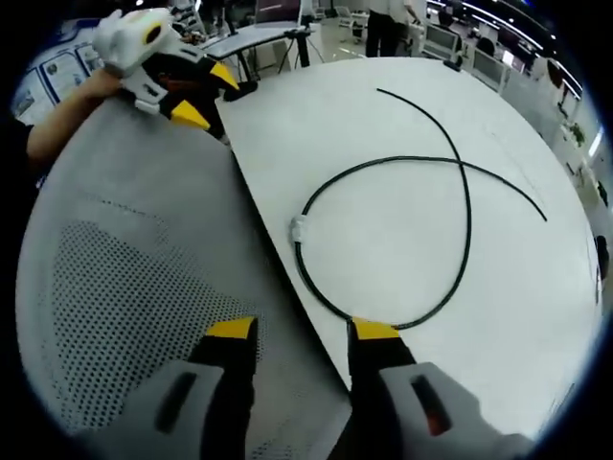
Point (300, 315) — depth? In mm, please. Estimated at 210 millimeters.
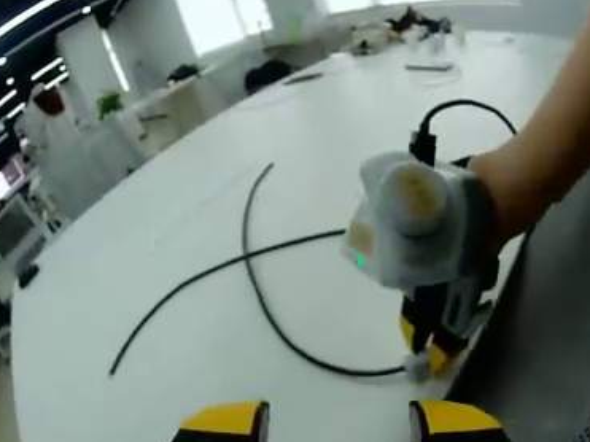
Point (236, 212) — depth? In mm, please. Estimated at 608 millimeters.
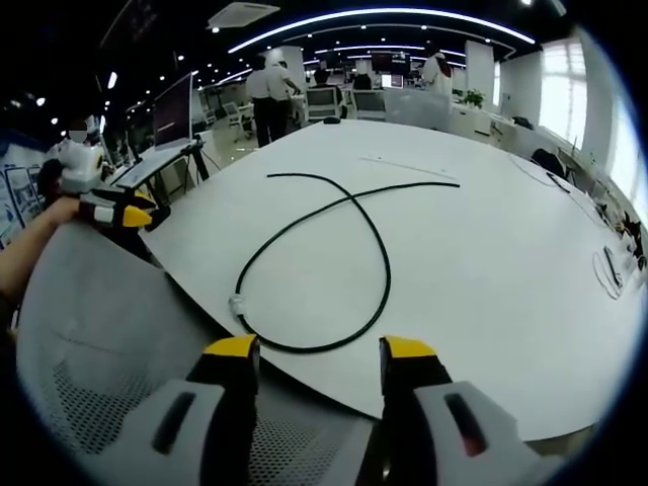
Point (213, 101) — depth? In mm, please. Estimated at 4268 millimeters.
